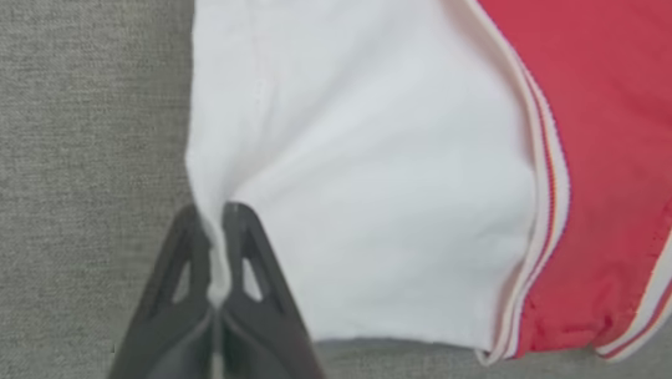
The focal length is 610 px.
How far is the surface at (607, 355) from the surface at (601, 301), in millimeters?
In the real scene, the surface at (607, 355) and the surface at (601, 301) are separated by 22 mm, point to point.
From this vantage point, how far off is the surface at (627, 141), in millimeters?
The surface at (627, 141) lies at roughly 245 mm from the camera.
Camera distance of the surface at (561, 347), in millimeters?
The surface at (561, 347) appears at a camera distance of 232 mm.
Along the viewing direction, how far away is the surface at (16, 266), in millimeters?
The camera sees the surface at (16, 266) at a depth of 162 mm.
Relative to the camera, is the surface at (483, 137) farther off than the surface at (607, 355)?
no
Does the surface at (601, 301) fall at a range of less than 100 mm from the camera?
no
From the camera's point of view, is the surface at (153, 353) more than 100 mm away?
no
